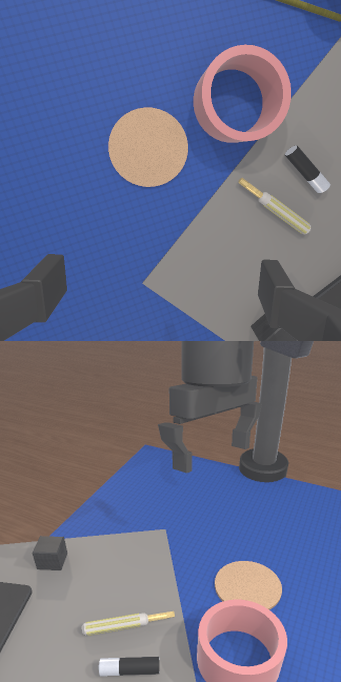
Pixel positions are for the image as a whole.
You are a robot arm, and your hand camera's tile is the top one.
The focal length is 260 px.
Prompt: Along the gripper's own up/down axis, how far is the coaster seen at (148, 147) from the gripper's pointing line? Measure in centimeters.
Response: 4.3 centimeters up

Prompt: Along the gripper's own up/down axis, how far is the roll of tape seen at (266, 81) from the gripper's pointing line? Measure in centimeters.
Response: 11.4 centimeters up

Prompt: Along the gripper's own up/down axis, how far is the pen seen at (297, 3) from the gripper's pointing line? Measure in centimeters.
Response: 20.3 centimeters up

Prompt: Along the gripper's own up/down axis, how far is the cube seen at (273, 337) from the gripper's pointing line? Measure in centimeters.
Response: 17.5 centimeters down

